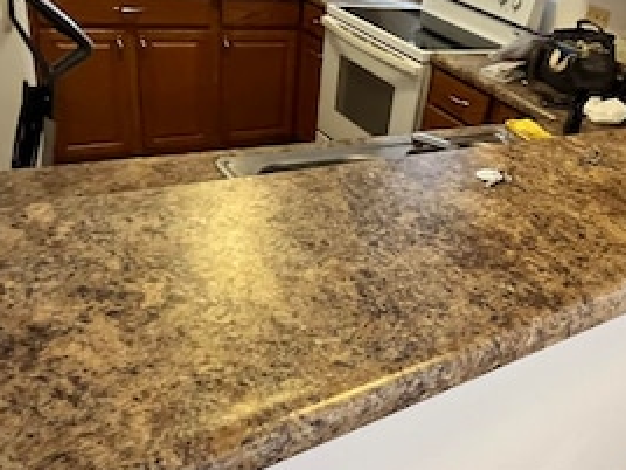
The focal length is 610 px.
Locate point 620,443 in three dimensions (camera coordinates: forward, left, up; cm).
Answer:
(141, -79, -53)

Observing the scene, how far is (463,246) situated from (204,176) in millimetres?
606

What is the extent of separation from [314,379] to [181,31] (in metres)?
2.75

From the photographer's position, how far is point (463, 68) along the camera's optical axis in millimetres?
2214

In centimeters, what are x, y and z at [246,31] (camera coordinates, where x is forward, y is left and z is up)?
(311, 28, 99)

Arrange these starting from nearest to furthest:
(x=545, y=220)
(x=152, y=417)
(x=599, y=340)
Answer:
(x=152, y=417) < (x=545, y=220) < (x=599, y=340)

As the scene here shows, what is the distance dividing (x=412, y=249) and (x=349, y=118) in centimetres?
226

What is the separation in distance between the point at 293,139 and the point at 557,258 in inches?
111

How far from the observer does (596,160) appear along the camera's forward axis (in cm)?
98

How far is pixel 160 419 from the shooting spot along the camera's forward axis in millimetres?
497

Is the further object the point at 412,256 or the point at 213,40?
the point at 213,40

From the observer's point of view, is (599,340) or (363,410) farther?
(599,340)

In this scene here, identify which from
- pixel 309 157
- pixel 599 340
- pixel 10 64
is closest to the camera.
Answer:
pixel 599 340

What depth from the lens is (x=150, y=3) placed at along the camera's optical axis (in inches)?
113

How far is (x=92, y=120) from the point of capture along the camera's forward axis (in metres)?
3.06

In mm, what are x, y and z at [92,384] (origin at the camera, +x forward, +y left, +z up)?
(529, 170, -122)

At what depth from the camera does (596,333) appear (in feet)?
3.23

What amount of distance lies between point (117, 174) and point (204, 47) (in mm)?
2036

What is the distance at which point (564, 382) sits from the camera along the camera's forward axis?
3.30 feet

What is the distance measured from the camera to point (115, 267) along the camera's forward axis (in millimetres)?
659

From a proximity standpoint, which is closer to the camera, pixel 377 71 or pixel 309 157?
pixel 309 157

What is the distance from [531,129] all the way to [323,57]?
6.09ft

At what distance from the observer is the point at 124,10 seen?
2.86m
